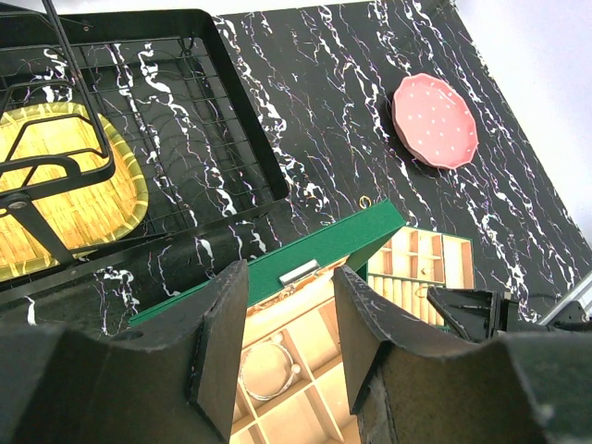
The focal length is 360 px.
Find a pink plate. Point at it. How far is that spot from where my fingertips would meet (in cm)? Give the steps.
Where the fingertips would meet: at (292, 272), depth ≈ 14.9 cm
Pink plate: at (432, 119), depth ≈ 68.5 cm
Ahead = object depth - fingertip depth = 68.5 - 14.9 = 53.6 cm
Right of the fingertips ≈ 26.0 cm
Down from the fingertips ≈ -22.1 cm
Total distance = √(ahead² + right² + down²) = √(53.6² + 26.0² + (-22.1)²) = 63.5 cm
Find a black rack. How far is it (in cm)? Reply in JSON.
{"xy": [157, 71], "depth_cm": 50.2}
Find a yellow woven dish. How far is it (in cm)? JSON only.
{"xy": [93, 215], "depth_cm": 39.2}
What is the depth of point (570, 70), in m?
0.749
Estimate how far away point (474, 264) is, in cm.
64.1
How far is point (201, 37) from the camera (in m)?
0.516
